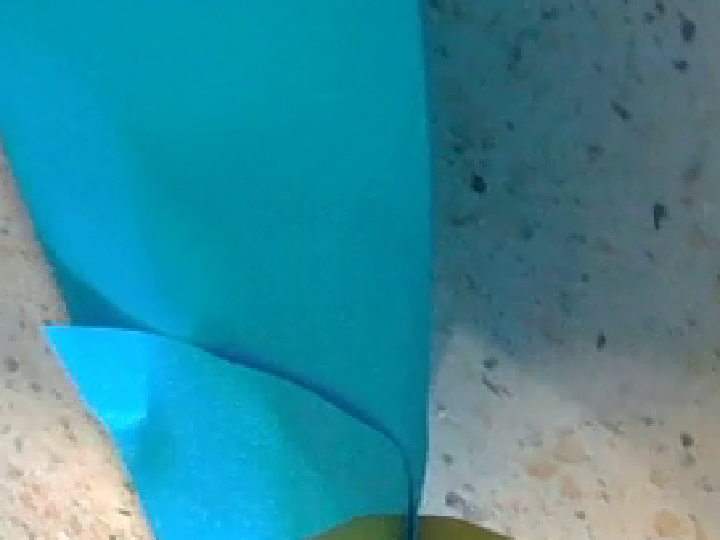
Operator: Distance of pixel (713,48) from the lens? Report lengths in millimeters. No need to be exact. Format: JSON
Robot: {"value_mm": 94}
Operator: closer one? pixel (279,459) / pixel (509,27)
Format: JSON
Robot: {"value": "pixel (509,27)"}
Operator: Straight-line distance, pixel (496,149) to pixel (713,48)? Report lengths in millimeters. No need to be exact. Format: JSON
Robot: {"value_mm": 28}
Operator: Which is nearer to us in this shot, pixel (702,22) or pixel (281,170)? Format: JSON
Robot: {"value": "pixel (702,22)"}
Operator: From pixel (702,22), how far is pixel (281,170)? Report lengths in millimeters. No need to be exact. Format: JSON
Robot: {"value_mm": 56}
